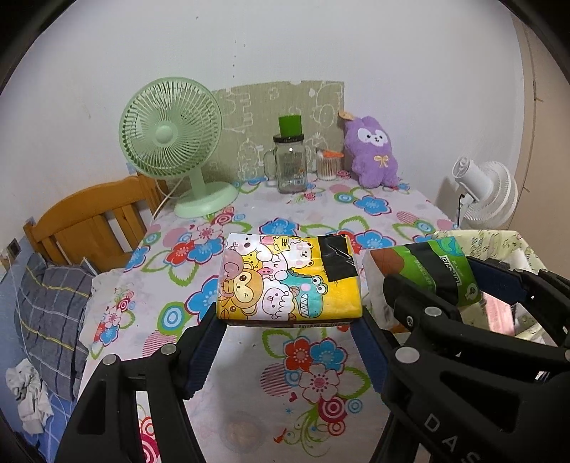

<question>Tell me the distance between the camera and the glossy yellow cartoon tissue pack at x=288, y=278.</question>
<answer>I'd estimate 11.0 centimetres.</answer>
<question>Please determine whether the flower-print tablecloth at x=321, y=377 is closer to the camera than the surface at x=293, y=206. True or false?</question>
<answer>True</answer>
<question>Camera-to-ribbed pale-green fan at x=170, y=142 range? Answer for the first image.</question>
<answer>I'd estimate 32.3 centimetres.</answer>
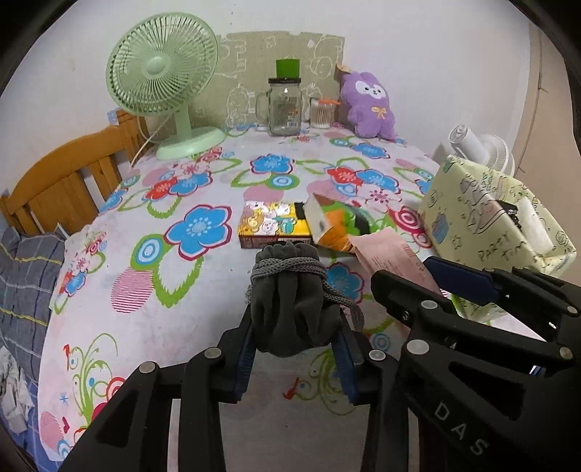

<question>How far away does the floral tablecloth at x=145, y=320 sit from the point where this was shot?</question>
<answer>16.1 centimetres from the camera.</answer>
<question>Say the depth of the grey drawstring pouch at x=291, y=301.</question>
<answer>The camera is 9.9 centimetres from the grey drawstring pouch at x=291, y=301.</answer>
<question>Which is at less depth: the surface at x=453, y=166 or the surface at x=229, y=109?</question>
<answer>Should be the surface at x=453, y=166.</answer>
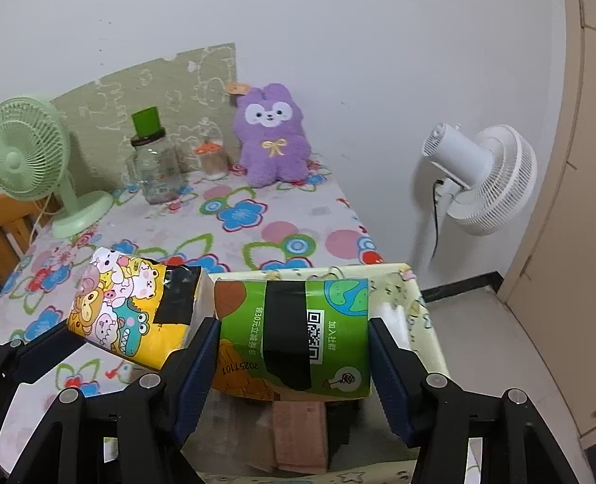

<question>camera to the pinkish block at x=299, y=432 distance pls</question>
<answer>17.0 centimetres, roughly.</answer>
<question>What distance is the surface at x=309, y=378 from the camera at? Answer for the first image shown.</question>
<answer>It's roughly 19.5 centimetres from the lens.</answer>
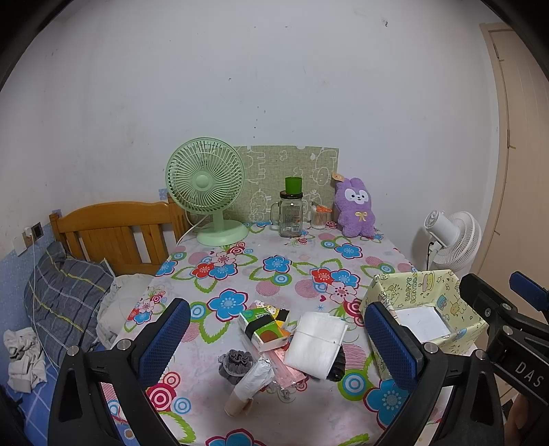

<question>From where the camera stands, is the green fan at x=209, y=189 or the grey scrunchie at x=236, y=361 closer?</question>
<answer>The closer one is the grey scrunchie.</answer>
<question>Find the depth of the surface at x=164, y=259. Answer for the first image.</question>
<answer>Around 36.2 centimetres.</answer>
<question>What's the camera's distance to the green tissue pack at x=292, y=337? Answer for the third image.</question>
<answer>10.5 centimetres.</answer>
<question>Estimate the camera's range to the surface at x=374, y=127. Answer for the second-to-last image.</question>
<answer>The camera is 65.4 centimetres from the surface at x=374, y=127.</answer>
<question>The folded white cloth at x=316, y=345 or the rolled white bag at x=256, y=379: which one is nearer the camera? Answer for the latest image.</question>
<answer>The rolled white bag, by the look of it.</answer>
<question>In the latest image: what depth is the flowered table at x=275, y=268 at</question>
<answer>Roughly 52.1 centimetres.</answer>
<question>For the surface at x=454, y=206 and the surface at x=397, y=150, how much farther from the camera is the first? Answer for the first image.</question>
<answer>Estimated 16.2 centimetres.</answer>
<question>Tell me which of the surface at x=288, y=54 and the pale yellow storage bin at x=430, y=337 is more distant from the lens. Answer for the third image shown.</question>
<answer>The surface at x=288, y=54 is the farther one.</answer>
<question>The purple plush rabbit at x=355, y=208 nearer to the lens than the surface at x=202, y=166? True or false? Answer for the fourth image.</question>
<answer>False</answer>
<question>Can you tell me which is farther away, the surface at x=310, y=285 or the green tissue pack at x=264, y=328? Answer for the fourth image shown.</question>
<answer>It's the surface at x=310, y=285.</answer>
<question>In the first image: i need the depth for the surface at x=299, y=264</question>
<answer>Roughly 11.5 centimetres.</answer>
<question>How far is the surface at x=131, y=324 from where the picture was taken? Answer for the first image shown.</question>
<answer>The depth is 25.1 centimetres.</answer>
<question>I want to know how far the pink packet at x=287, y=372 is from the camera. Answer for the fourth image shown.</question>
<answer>The camera is 25.9 centimetres from the pink packet at x=287, y=372.</answer>
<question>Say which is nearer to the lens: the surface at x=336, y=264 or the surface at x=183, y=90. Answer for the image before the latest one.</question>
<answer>Going with the surface at x=336, y=264.</answer>
